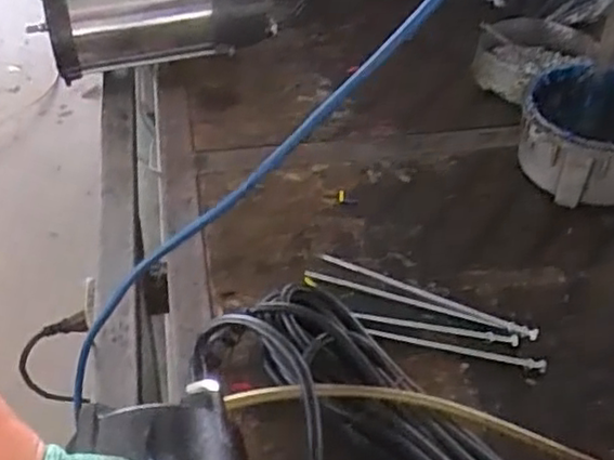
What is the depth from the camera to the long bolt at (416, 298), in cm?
63.5
